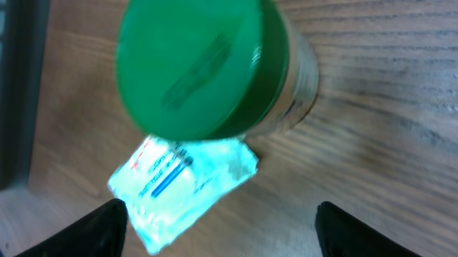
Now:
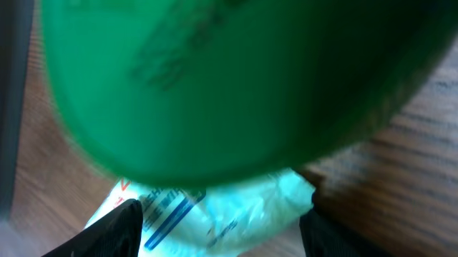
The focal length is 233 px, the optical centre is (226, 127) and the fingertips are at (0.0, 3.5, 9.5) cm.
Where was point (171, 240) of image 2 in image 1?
[169, 190]
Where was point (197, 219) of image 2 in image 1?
[187, 175]
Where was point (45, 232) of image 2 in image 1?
[63, 196]
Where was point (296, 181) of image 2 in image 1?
[250, 156]
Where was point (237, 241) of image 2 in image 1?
[211, 190]
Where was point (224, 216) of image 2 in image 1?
[204, 173]
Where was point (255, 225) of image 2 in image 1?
[223, 180]
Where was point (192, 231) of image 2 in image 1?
[183, 183]
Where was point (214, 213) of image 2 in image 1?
[198, 171]
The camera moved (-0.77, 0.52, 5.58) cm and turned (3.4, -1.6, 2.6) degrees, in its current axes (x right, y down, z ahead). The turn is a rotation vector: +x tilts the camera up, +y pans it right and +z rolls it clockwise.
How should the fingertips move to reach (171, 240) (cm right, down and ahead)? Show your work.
In image 1: (169, 190)
Lens distortion: small
Corrected for the turn = (169, 190) rotated by (-3.4, 1.6, -2.6) degrees = (178, 207)
Disparity in y = 207 - 240 = -33 px
Pixels from centre = 207 - 127 = 80 px
Depth = (focal length * move down - pixels from centre * move ahead) / disparity = (233 * 0.52 - 80 * 5.58) / (-33) = (121.16 - 446.4) / (-33) = -325.24 / (-33) = 9.9 cm
Right of the camera = (x - centre x) * depth / focal length = (171 - 226) * 9.9 / 233 = -2.3 cm
Down from the camera = (y - centre y) * depth / focal length = (240 - 127) * 9.9 / 233 = 4.8 cm
Offset = (right, down, depth) - fingertips = (-2.3, 4.8, 9.9) - (0.0, 3.5, 9.5) = (-2.3, 1.3, 0.4) cm
Would the fingertips close on that exact spot? maybe
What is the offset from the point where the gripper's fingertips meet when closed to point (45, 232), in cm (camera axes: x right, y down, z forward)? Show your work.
In image 1: (63, 196)
Lens distortion: small
Corrected for the turn = (63, 196) rotated by (-3.4, 1.6, -2.6) degrees = (73, 217)
Disparity in x = 73 - 45 = 28 px
Pixels from centre = 73 - 226 = -153 px
Depth = (focal length * move right - pixels from centre * move ahead) / disparity = (233 * (-0.77) - (-153) * 5.58) / 28 = (-179.41 - (-853.74)) / 28 = 674.33 / 28 = 24.1 cm
Right of the camera: about -19.0 cm
Down from the camera: about 11.0 cm
Offset = (right, down, depth) - fingertips = (-19.0, 11.0, 24.1) - (0.0, 3.5, 9.5) = (-19.0, 7.5, 14.6) cm
Would the fingertips close on that exact spot? no
